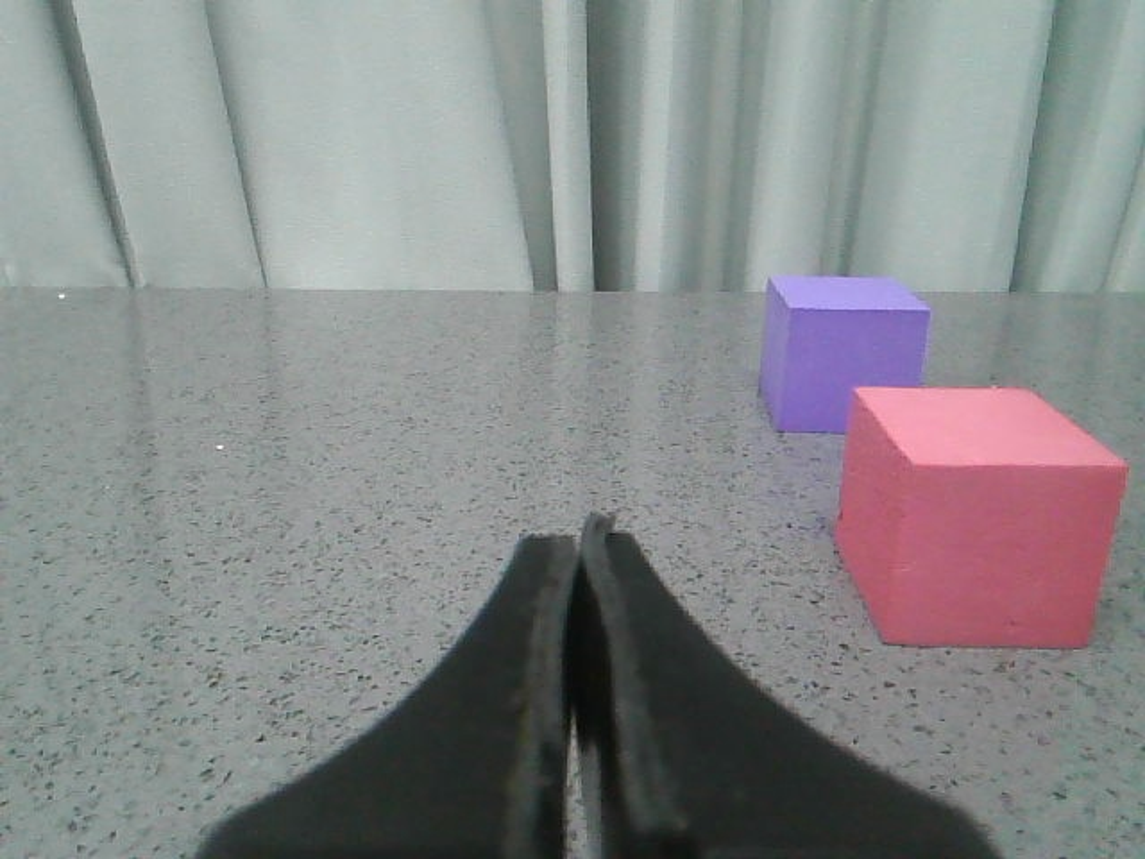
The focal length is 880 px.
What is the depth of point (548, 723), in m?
0.075
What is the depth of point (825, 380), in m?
0.396
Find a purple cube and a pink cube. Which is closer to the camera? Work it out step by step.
Purple cube: at (836, 331), depth ≈ 38.8 cm
Pink cube: at (979, 501), depth ≈ 24.1 cm
Depths: 24.1 < 38.8
Closer to the camera: pink cube
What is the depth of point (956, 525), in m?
0.244
